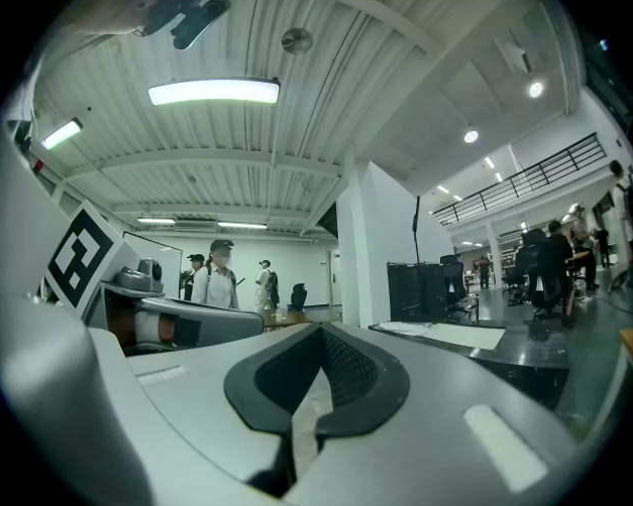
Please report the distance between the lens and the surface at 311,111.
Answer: 129 cm
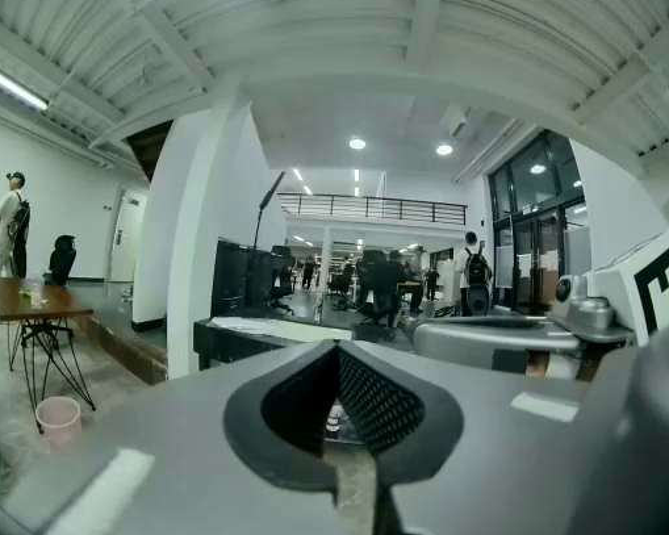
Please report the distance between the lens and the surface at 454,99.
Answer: 115 cm
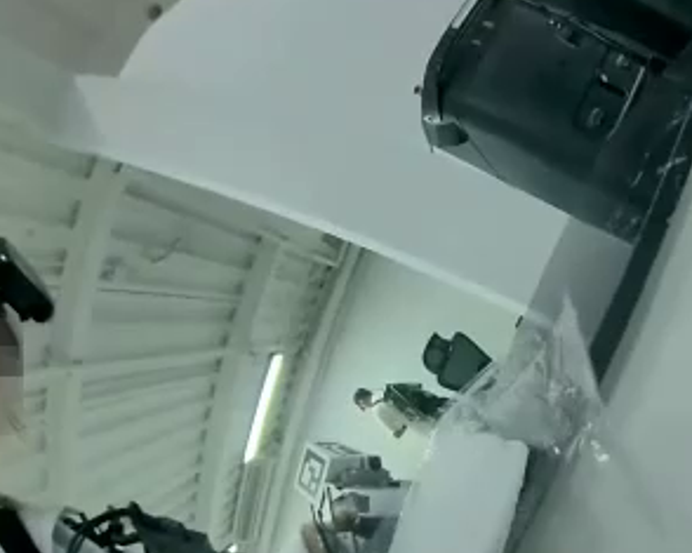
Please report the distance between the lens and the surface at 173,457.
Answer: 308 cm
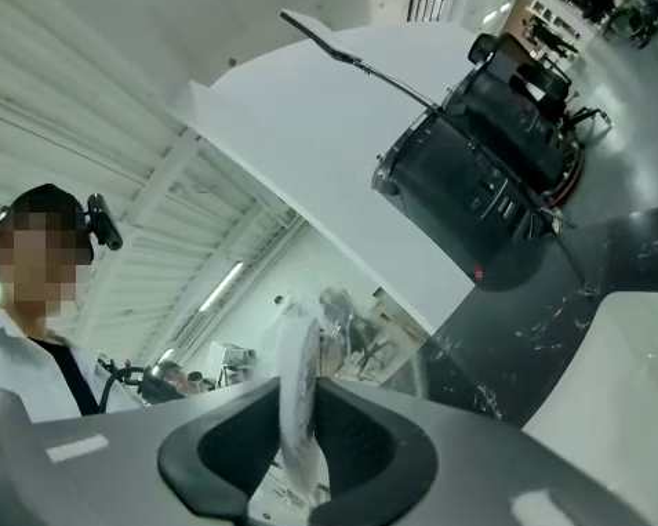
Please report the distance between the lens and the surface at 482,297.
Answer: 36 cm
